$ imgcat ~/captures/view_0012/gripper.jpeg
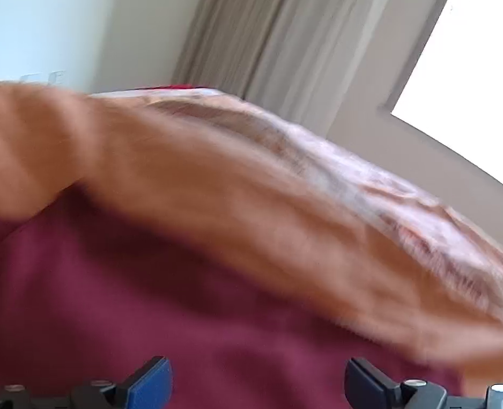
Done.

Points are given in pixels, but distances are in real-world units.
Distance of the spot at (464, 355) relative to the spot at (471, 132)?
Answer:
Roughly 230.9 cm in a straight line.
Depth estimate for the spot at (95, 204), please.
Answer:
That's 34.2 cm.
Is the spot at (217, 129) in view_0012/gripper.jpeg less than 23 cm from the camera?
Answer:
No.
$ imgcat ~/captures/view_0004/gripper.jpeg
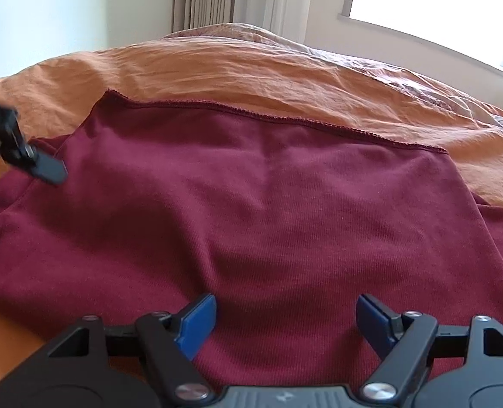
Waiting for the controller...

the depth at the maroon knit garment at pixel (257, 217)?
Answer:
Close to 21.0 cm.
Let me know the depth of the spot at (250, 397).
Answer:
Its depth is about 5.5 cm.
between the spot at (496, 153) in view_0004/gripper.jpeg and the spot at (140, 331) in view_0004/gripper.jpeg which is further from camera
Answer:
The spot at (496, 153) in view_0004/gripper.jpeg is deeper.
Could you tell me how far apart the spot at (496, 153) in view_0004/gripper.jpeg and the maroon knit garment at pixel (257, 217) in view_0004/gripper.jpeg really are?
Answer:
About 38.7 cm, straight-line.
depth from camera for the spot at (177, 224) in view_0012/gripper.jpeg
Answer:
34.6 cm.
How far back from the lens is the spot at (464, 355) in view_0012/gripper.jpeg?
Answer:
Somewhere near 35.5 cm.
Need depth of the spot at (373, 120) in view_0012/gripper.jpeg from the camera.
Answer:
About 241.2 cm.
